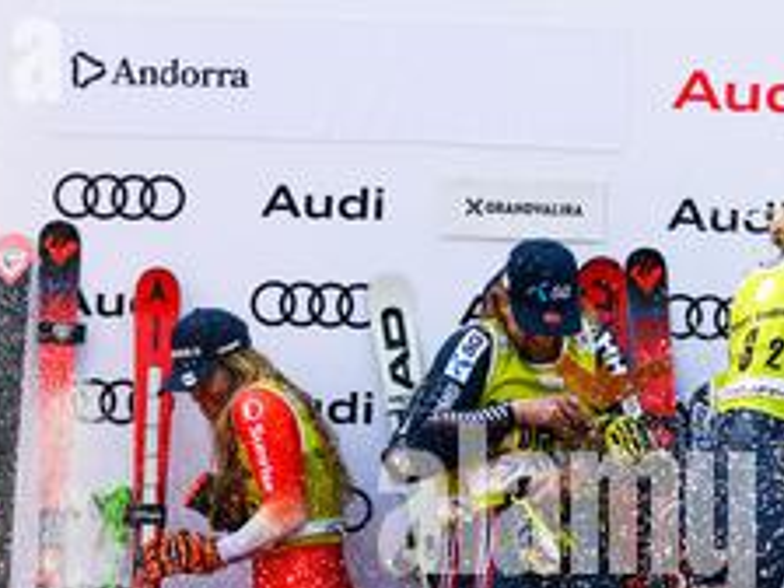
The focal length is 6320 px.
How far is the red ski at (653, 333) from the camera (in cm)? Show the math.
Endpoints: (645, 247), (655, 419)
Physical size ≈ 37.9 cm
Size in the image = √((655 - 645)² + (419 - 247)²) = 172 px
Distance = focal length × physical size / size in the image = 6320 × 37.9 / 172 = 1392.6 cm
